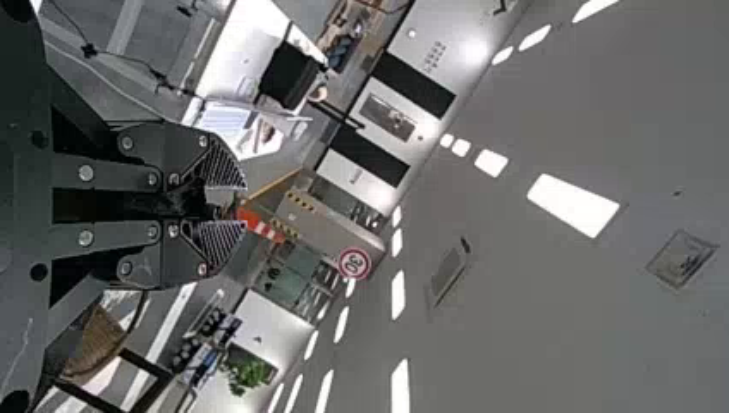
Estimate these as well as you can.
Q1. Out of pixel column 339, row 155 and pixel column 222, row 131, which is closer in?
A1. Pixel column 222, row 131.

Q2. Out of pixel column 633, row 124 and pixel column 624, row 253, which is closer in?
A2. Pixel column 624, row 253.

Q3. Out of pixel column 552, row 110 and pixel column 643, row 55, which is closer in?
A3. Pixel column 643, row 55.

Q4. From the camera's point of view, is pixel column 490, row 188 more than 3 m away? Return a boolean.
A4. True

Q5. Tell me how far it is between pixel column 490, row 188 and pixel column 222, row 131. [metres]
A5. 3.8 m.

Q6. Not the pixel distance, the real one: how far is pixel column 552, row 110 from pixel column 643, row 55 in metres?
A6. 1.1 m.

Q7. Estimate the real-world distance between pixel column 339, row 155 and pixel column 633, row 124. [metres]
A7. 7.4 m.

